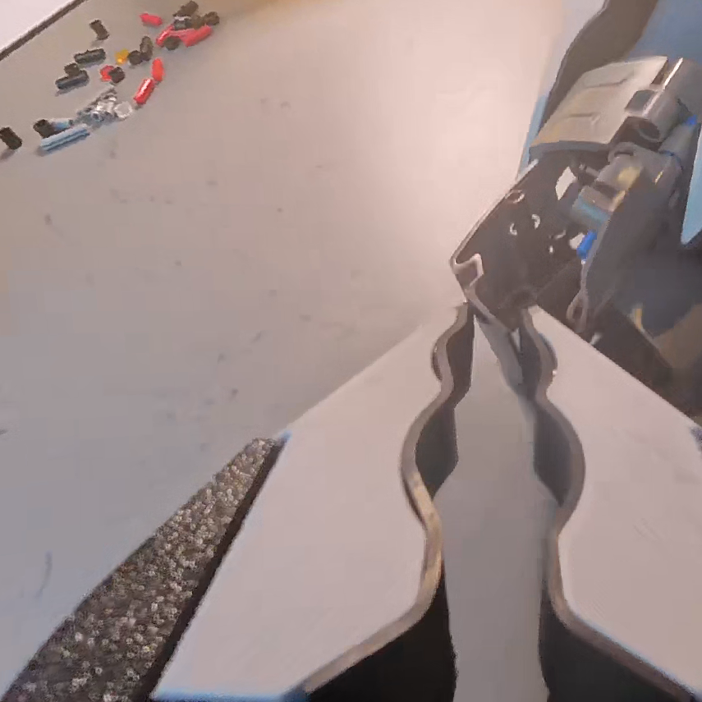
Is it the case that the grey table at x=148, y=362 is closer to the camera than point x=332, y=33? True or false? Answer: True
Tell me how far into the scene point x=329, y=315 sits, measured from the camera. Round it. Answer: 0.25m
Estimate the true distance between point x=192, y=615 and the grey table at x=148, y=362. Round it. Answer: 0.20m
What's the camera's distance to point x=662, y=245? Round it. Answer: 0.14m
